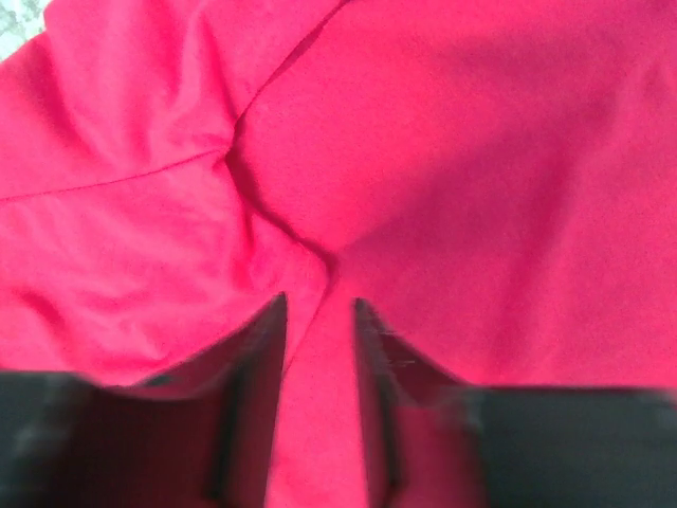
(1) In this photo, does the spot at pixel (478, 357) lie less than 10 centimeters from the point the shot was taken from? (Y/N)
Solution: N
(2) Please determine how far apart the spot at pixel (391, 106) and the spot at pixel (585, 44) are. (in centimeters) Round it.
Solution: 7 centimeters
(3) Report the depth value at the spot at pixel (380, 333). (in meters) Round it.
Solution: 0.11 meters
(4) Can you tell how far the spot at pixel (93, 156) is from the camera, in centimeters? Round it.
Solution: 18 centimeters
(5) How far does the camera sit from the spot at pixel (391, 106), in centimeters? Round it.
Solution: 16 centimeters
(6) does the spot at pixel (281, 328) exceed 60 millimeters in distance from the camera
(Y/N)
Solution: Y
